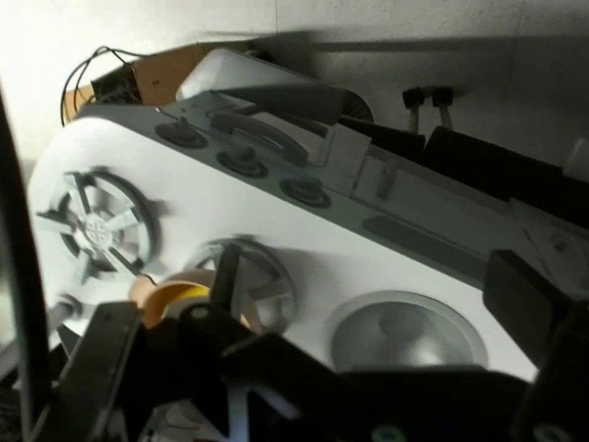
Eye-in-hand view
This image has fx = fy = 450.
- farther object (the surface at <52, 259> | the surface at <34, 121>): surface at <34, 121>
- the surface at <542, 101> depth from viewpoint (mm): 1145
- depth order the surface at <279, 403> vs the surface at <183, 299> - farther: surface at <183, 299>
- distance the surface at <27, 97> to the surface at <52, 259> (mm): 1325
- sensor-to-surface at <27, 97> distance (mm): 1589
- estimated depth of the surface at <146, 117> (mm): 487
